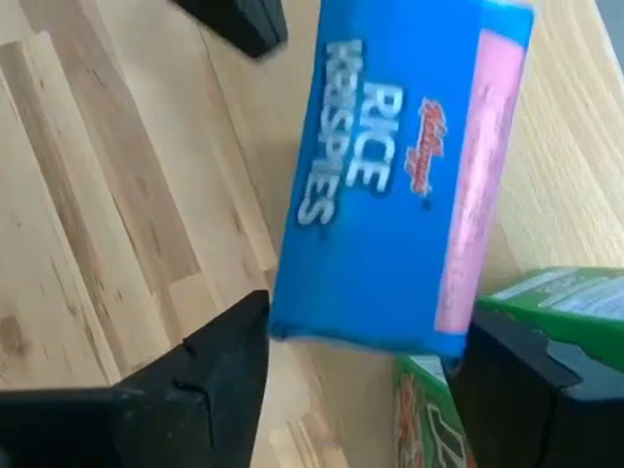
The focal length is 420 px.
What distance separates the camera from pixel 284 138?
0.35 metres

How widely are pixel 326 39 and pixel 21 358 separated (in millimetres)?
363

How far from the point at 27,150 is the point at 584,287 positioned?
386mm

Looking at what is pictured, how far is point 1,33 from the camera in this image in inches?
13.50

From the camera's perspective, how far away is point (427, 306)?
7.0 centimetres

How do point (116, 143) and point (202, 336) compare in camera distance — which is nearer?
point (202, 336)

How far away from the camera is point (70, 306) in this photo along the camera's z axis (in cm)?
33.2

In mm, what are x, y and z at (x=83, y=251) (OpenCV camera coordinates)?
(-181, 14, 335)

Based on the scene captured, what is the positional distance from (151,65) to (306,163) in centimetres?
32.8

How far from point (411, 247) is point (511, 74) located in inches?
1.47

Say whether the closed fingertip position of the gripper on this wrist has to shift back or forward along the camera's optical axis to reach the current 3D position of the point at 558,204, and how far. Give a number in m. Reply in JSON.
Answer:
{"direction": "forward", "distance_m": 0.097}

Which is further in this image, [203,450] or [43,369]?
[43,369]

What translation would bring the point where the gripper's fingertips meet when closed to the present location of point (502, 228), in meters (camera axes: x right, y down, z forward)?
(0.081, -0.022, 0.095)

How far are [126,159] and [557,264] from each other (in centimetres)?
31.3

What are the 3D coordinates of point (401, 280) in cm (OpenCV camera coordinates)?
(1.5, 0.8, 7.0)

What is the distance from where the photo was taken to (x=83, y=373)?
329 millimetres

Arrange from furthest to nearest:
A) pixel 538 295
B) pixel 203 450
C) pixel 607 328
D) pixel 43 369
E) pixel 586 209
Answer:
pixel 43 369 > pixel 586 209 > pixel 538 295 > pixel 607 328 > pixel 203 450

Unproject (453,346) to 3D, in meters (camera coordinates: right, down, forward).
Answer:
(0.024, 0.019, 0.072)

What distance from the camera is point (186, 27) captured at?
1.156ft

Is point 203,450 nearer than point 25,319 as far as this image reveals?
Yes

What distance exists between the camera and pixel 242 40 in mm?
121

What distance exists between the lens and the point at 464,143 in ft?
0.24

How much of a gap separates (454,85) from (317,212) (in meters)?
0.03

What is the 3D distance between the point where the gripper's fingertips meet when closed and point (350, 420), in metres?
0.27

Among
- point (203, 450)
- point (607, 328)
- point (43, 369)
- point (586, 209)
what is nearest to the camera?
point (203, 450)

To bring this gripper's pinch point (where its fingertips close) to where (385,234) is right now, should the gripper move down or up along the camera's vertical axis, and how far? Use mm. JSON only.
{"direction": "up", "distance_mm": 19}

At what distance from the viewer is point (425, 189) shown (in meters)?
0.07
